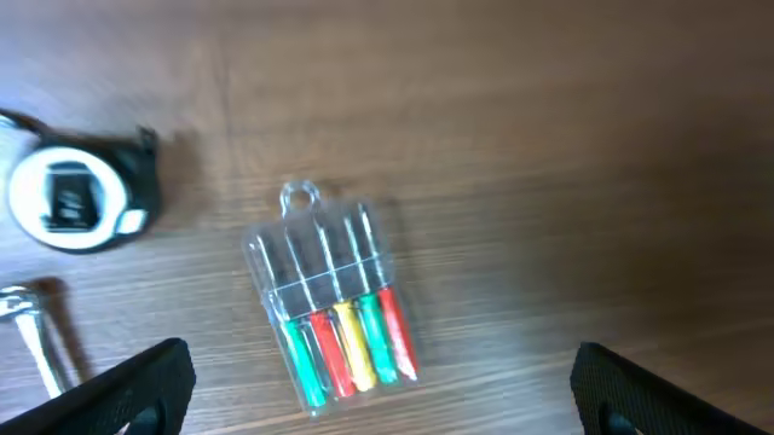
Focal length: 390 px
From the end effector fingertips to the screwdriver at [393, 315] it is 14.6 centimeters.
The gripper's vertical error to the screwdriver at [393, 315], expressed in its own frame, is 8.3 centimeters down.
